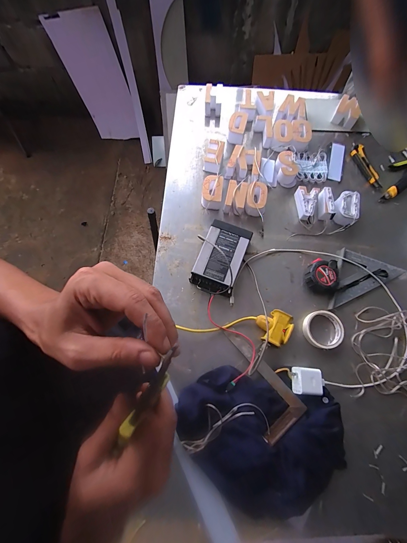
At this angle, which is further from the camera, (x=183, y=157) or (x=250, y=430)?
(x=183, y=157)

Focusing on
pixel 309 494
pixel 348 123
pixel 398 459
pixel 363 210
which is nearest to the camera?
pixel 309 494

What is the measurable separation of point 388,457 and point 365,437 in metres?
0.05

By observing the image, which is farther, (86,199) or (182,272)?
(86,199)

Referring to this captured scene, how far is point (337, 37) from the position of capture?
126.2 centimetres

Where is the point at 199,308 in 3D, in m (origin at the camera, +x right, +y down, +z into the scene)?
(-0.010, 0.095, 0.621)

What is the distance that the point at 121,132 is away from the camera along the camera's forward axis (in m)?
1.73

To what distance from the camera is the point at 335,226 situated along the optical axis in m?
0.69

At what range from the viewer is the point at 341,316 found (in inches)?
24.91

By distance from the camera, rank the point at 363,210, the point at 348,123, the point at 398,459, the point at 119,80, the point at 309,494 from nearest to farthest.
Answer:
the point at 309,494
the point at 398,459
the point at 363,210
the point at 348,123
the point at 119,80

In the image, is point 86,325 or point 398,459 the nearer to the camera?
point 86,325

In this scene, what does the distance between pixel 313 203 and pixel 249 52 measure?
1223 mm

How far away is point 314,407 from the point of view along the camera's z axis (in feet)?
1.74

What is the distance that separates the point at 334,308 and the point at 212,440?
434 mm

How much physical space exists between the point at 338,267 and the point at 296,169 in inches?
12.34

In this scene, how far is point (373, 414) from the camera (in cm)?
56.9

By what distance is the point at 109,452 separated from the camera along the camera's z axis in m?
0.21

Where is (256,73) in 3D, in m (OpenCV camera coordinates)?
(0.310, -1.164, 1.430)

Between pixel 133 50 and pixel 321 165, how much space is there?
127.6cm

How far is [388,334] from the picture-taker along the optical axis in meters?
0.62

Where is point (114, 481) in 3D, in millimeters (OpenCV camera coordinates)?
(-69, 163, 189)

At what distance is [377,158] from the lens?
2.573 ft

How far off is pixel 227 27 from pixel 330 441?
175.7 cm
